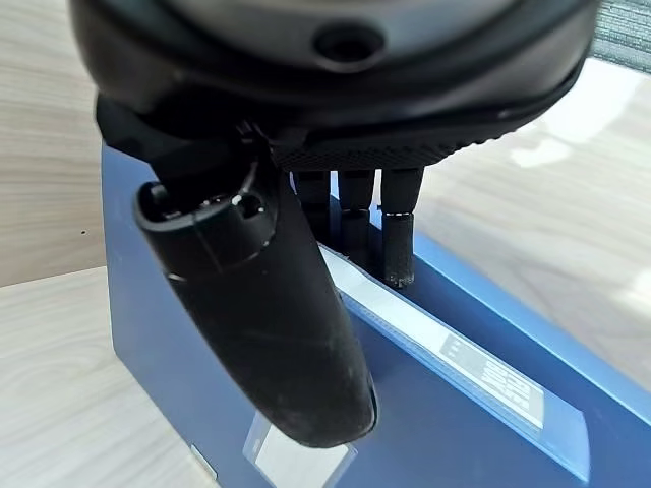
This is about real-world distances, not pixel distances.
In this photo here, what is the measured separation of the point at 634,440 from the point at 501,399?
0.189ft

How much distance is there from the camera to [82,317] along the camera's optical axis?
31.0 cm

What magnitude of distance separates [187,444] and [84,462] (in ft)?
0.231

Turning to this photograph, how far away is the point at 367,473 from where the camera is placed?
0.424ft

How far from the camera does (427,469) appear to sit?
4.42 inches

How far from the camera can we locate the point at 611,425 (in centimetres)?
10.9

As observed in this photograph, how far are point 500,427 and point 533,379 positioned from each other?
0.041 meters

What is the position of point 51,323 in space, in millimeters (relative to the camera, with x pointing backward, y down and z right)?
(-298, 68, -264)

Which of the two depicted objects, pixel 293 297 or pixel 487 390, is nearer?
pixel 293 297

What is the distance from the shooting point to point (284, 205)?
2.49 inches

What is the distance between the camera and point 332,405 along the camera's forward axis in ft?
0.268

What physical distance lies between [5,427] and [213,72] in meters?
0.329

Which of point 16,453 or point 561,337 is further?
point 16,453

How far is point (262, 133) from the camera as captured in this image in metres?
0.057

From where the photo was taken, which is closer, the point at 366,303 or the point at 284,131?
the point at 284,131

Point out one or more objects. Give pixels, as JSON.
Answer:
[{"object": "blue folder", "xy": [428, 407]}]

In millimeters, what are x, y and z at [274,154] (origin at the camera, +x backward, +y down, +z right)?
(-62, -20, -10)

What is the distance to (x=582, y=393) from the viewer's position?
0.114 metres
